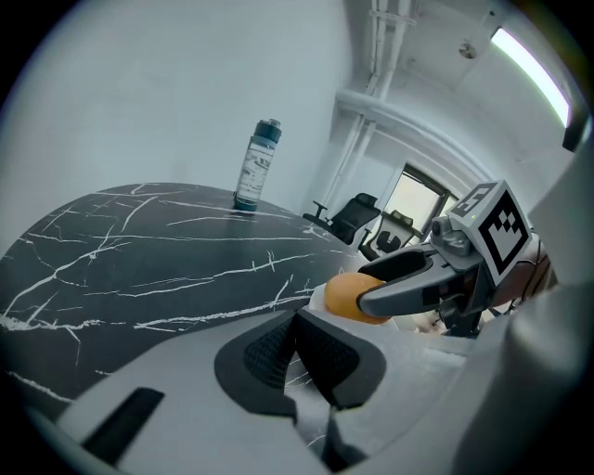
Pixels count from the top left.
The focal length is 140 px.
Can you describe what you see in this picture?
A dark, white-veined table holds a bottle, while a second gripper with a black-and-white marker cube holds a rounded orange object on the right, with office chairs in the background.
What's the distance to the point at [335, 211] from the camera position? (in centimeters) Tell me briefly.
Somewhere near 195.2cm.
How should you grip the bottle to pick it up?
Around its middle, keeping it upright.
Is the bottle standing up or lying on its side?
The bottle is standing upright.
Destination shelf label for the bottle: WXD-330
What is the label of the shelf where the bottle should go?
The bottle should go to the shelf labelled WXD-330.
